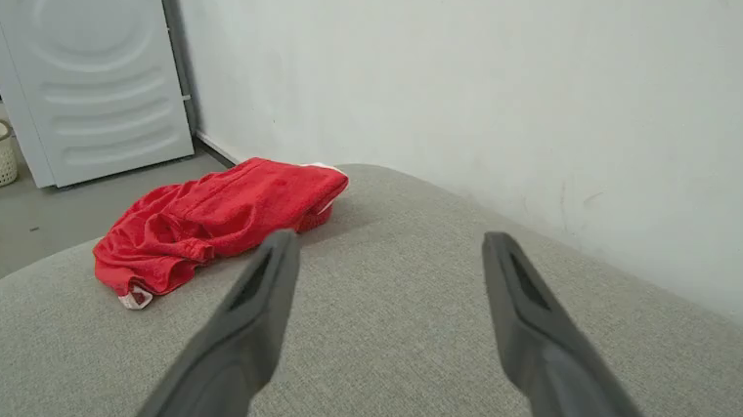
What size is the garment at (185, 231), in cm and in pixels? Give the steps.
Physical size ≈ 22.0 cm
Edges: (96, 273), (325, 166)
Size in the image = sqrt((325 - 96)^2 + (273 - 166)^2) = 253 px
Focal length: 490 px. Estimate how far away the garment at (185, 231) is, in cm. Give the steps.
Depth = focal length * physical size / size in the image = 490 * 22.0 / 253 = 42.6 cm
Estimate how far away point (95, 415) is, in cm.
28.9
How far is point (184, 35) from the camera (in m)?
1.601
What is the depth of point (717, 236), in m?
0.462
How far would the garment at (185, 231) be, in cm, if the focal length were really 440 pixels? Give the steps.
Depth = focal length * physical size / size in the image = 440 * 22.0 / 253 = 38.3 cm
